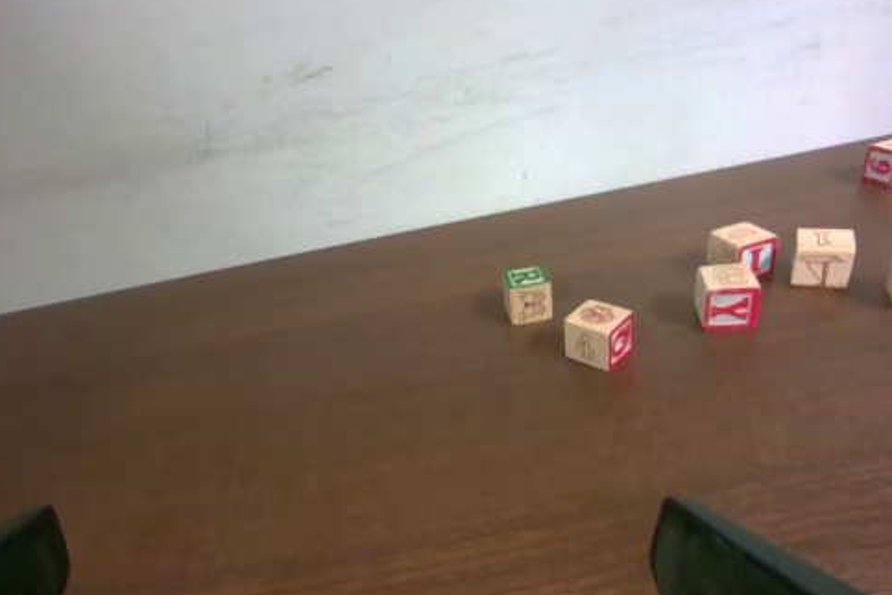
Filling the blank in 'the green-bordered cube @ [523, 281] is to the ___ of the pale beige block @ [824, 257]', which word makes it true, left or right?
left
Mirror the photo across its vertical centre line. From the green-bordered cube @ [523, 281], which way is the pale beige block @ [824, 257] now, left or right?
left
